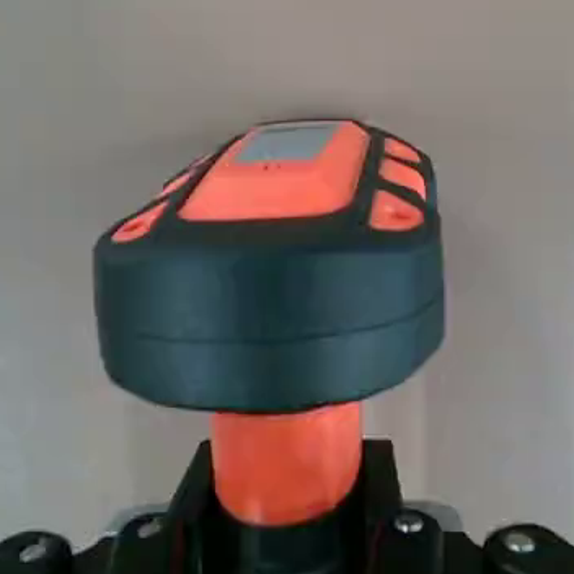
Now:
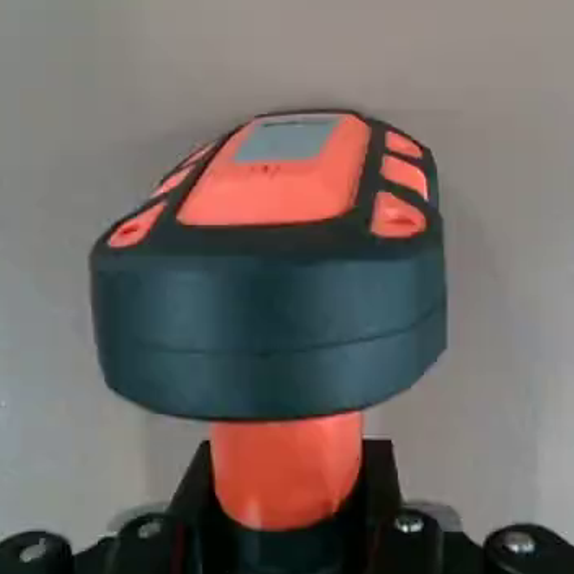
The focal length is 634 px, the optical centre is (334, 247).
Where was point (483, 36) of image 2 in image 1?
[473, 58]
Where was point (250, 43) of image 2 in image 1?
[254, 68]
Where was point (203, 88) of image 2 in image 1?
[211, 112]
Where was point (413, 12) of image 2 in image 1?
[407, 36]
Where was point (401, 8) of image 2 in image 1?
[396, 33]
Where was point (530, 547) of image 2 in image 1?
on the gripper
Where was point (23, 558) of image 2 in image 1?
on the gripper
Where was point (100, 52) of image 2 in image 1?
[115, 80]
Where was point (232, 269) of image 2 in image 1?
moved
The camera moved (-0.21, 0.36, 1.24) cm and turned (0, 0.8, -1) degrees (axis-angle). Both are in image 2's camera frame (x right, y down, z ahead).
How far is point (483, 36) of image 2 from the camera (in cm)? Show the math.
In image 1: (473, 58)
Lens distortion: small
Corrected for the turn = (473, 58) rotated by (0, -0.8, 1) degrees = (467, 61)
Disparity in y = 61 - 36 = 25 px
Pixels from centre = 61 - 247 = -186 px
Depth = (focal length * move down - pixels from centre * move ahead) / disparity = (634 * 0.36 - (-186) * 1.24) / 25 = (228.24 - (-230.64)) / 25 = 458.88 / 25 = 18.4 cm
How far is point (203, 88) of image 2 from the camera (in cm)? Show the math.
In image 1: (211, 112)
Lens distortion: small
Corrected for the turn = (211, 112) rotated by (0, -0.8, 1) degrees = (204, 109)
Disparity in y = 109 - 88 = 21 px
Pixels from centre = 109 - 247 = -138 px
Depth = (focal length * move down - pixels from centre * move ahead) / disparity = (634 * 0.36 - (-138) * 1.24) / 21 = (228.24 - (-171.12)) / 21 = 399.36 / 21 = 19.0 cm
